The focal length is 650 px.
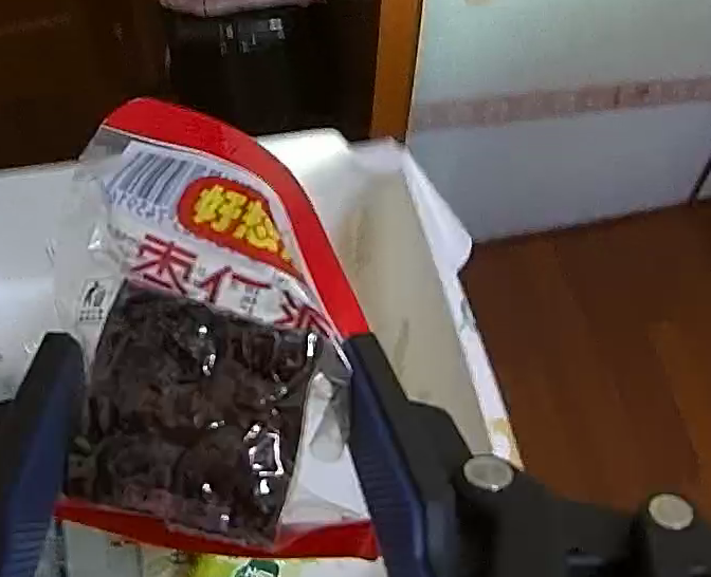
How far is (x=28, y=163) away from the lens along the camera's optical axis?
4.178 feet

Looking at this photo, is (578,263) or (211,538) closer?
(211,538)

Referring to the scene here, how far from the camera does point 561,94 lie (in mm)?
968

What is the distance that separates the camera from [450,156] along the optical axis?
1022mm

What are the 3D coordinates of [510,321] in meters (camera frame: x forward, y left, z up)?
(1.174, -0.287, -0.066)

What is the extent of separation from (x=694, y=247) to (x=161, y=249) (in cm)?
142.9

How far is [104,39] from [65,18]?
0.11m

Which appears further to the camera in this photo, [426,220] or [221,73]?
[221,73]

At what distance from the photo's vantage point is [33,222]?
0.31 meters

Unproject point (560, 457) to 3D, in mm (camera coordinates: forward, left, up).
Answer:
(1037, -353, -289)

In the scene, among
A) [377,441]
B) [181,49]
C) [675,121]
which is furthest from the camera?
[675,121]

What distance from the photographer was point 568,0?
2.672 ft

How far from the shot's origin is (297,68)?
3.512 ft

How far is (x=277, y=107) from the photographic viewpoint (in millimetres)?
1127

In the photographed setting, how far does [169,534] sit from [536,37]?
2.955 ft

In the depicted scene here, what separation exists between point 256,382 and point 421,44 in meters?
0.80

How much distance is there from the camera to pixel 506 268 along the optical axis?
1.24 m

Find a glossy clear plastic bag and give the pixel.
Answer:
(207, 394)
